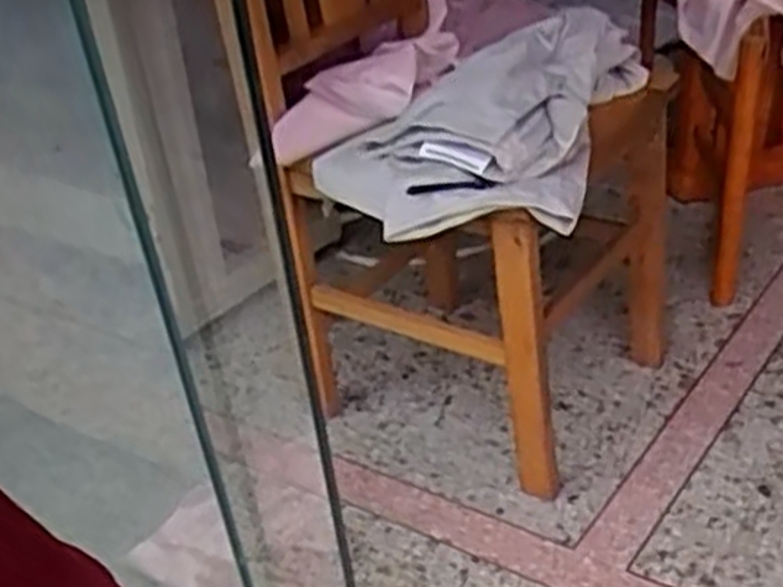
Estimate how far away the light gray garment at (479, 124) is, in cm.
112.2
